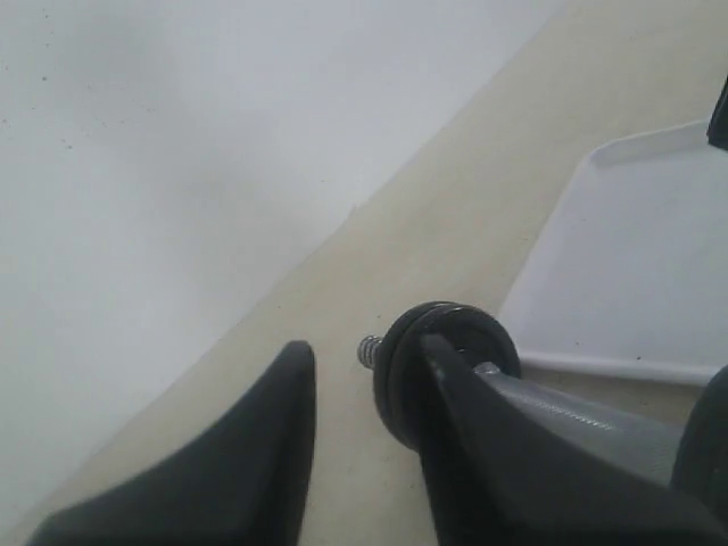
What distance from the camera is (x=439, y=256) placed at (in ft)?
1.77

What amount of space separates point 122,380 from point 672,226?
559 mm

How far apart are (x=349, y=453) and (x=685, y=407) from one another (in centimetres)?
21.9

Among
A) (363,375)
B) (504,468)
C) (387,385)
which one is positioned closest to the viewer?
(504,468)

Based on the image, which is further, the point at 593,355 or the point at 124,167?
the point at 124,167

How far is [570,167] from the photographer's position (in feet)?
1.72

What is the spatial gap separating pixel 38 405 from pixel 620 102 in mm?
664

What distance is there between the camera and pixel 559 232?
0.46 metres

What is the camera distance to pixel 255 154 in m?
0.66

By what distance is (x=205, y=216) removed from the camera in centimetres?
64.5

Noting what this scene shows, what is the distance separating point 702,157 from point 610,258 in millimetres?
113

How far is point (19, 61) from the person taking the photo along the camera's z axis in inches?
20.56

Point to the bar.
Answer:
(592, 415)

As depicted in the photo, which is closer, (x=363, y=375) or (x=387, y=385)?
(x=387, y=385)

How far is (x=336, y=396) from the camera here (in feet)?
1.53

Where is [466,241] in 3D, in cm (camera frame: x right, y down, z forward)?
(10.0, -0.6, 53.0)

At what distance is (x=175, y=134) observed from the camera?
0.61 m

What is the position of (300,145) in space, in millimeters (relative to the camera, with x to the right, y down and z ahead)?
(-75, -127, 691)
